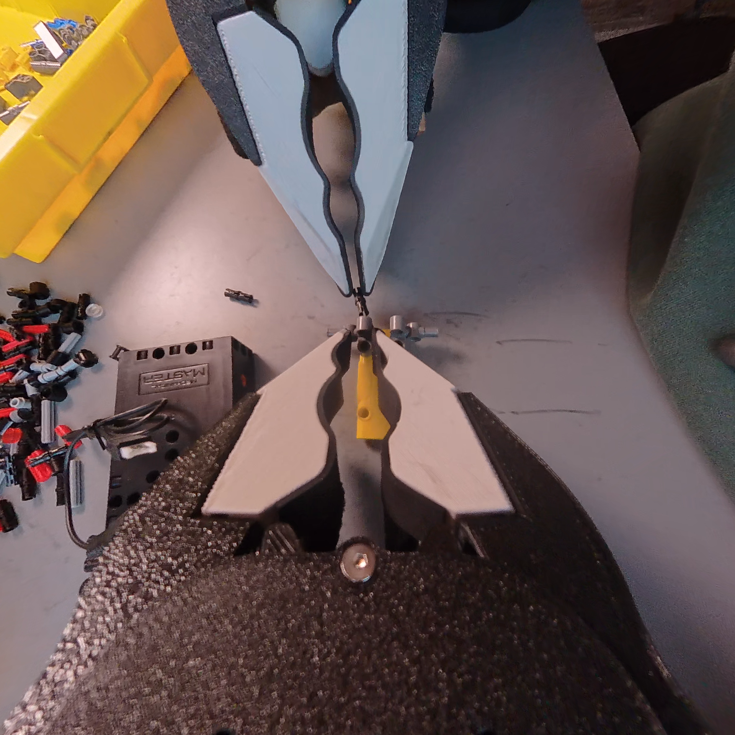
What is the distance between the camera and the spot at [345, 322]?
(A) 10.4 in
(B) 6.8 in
B
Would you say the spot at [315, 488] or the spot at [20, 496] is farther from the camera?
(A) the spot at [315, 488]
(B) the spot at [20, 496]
B
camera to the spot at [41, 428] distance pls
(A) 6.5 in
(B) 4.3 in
A
